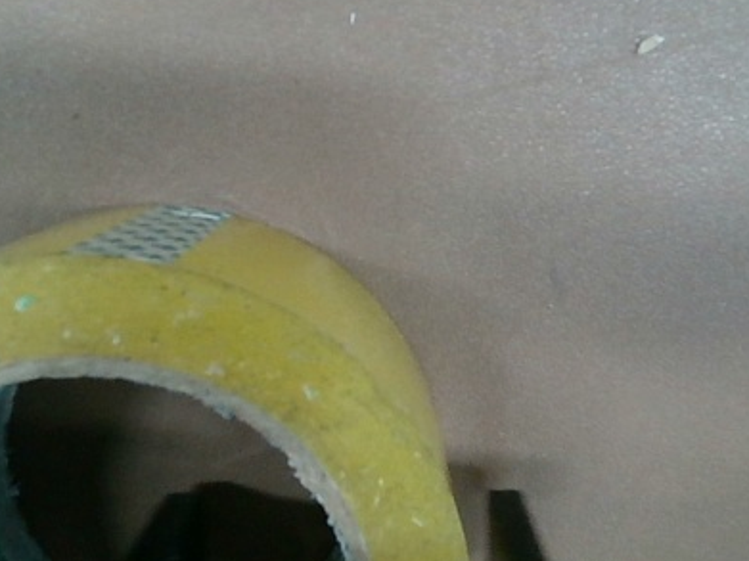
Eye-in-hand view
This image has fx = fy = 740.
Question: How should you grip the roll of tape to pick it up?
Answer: Put one finger inside the hole and the other against the outside, then pinch the ring wall and lift.

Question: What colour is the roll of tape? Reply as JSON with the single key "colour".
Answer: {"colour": "yellow"}

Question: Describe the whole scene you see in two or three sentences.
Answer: A ring-shaped roll lies at the lower left on a plain brownish surface, partly cut off by the edges of the photo. A couple of tiny pale specks are scattered near the top, and dark shapes that look like gripper fingers show at the bottom edge. The rest of the surface is empty.

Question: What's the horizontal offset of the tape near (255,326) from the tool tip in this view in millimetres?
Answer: 8 mm to the left

